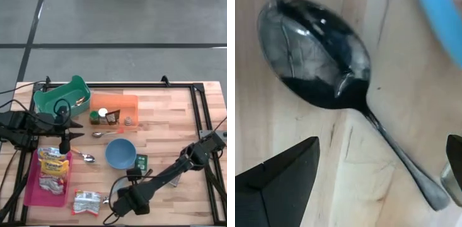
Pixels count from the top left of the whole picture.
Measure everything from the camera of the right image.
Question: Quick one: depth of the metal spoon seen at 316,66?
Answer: 10.1cm.

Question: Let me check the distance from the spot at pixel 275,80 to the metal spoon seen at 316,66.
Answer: 3.0cm.

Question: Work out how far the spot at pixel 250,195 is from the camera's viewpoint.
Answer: 5.8cm.

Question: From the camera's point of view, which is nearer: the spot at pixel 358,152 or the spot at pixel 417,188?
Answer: The spot at pixel 358,152.

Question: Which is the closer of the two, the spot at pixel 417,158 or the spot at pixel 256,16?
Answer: The spot at pixel 256,16.

